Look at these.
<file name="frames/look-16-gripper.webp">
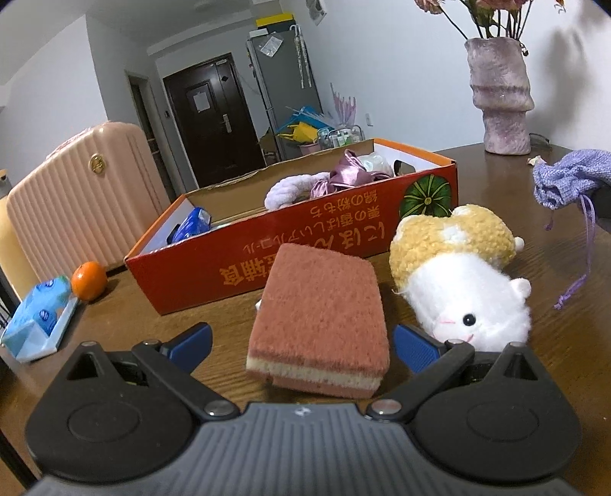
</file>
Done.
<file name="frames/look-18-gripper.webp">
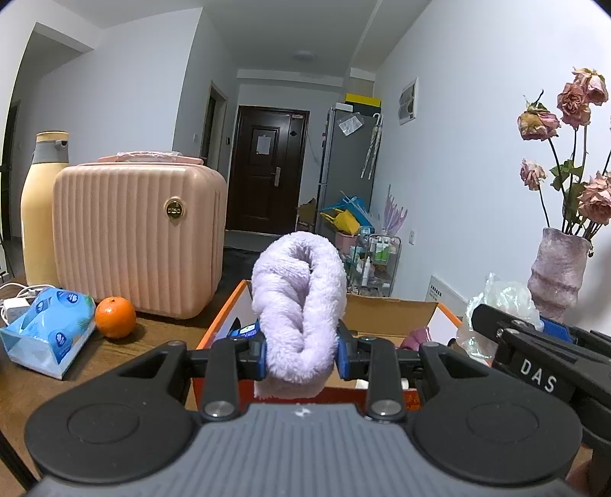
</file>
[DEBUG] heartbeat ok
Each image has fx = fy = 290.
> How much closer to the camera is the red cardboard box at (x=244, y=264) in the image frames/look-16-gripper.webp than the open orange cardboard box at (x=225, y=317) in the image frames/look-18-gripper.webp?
7.6 centimetres
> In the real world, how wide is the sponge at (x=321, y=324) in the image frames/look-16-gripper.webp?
roughly 6.9 centimetres
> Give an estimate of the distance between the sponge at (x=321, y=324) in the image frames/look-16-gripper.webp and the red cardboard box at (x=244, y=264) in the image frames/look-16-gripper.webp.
roughly 12.6 centimetres
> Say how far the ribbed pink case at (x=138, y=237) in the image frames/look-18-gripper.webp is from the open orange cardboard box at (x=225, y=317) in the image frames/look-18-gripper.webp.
roughly 18.0 centimetres
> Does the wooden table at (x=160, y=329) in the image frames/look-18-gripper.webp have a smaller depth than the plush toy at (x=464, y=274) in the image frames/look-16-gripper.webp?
no
